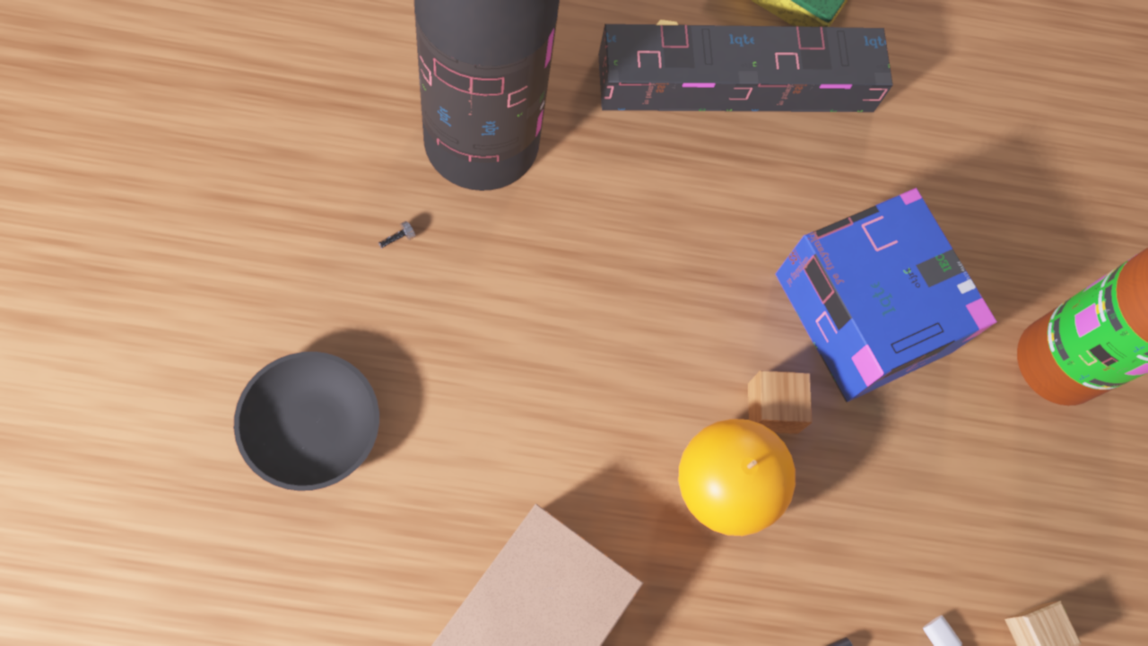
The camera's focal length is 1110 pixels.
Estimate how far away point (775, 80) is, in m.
0.718
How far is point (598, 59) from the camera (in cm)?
75.3
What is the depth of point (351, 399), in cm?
65.5
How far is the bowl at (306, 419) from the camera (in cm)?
62.0
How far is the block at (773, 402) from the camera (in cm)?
66.2
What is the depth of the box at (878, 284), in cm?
65.4
